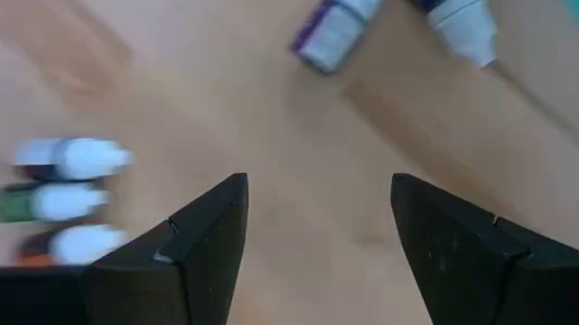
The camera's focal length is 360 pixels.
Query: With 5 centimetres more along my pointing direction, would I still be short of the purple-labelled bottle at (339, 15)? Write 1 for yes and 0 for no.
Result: 0
